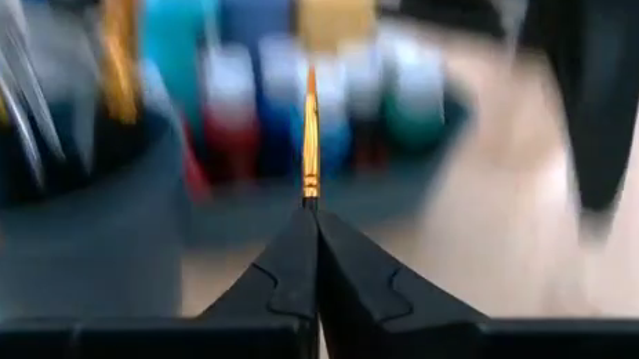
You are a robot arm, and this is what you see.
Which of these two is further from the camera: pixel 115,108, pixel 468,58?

pixel 468,58

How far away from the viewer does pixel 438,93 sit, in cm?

26.3 cm

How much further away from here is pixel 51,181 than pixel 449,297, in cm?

11.1 cm

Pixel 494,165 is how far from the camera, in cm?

35.1 cm

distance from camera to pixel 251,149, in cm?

25.8 cm

